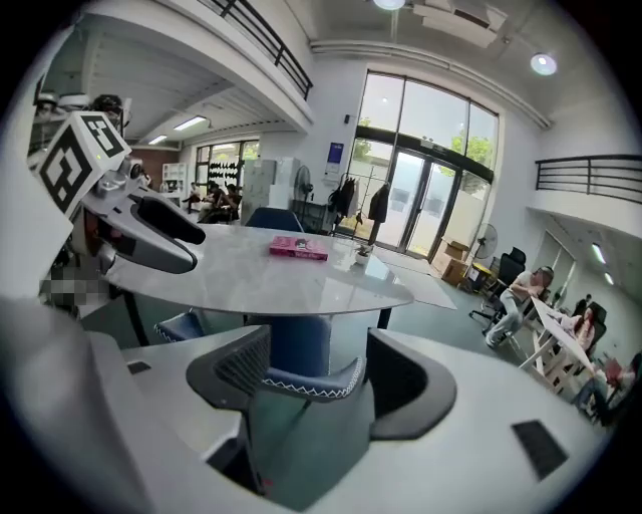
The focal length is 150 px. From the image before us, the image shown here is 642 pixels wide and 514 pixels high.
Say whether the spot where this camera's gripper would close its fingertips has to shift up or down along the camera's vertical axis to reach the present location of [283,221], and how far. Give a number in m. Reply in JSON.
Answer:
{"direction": "up", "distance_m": 0.310}

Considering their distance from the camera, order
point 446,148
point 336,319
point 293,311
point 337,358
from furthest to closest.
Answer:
point 446,148, point 336,319, point 337,358, point 293,311

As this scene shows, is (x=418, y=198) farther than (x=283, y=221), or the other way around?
(x=418, y=198)

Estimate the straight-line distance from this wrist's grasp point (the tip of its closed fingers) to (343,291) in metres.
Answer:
0.380

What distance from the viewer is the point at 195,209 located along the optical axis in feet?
15.746

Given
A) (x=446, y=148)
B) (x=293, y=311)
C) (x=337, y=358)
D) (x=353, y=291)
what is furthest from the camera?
(x=446, y=148)

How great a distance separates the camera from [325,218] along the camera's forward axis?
358.8cm

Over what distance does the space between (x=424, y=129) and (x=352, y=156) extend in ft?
6.133

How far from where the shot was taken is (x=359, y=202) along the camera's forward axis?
11.339 ft

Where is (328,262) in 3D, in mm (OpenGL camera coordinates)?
(34, -28, -646)

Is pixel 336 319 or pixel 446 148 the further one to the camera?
pixel 446 148

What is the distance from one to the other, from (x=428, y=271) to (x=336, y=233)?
2.362 meters

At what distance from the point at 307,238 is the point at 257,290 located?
555 millimetres

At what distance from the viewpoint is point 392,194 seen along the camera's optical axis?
10.698ft

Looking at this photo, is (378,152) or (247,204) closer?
(378,152)

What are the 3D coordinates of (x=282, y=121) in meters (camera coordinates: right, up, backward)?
(-0.931, 3.262, -2.929)

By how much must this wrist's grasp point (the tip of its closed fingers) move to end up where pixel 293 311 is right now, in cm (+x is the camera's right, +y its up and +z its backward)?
(-5.9, -8.3, -24.7)

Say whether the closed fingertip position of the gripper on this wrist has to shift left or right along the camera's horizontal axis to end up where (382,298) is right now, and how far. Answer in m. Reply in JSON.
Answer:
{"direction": "right", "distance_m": 0.212}

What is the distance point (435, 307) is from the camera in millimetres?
1702

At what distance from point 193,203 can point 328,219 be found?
5.306m

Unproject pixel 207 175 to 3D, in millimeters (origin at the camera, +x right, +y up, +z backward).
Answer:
(-4222, 3006, -4478)

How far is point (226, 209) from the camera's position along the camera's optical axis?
3.199 metres

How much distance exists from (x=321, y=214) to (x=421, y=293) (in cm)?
257.9

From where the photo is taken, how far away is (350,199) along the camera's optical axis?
2.984m

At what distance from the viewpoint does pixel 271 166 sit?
10.310 feet

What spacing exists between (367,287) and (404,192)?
3.583 m

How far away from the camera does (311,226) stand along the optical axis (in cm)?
347.8
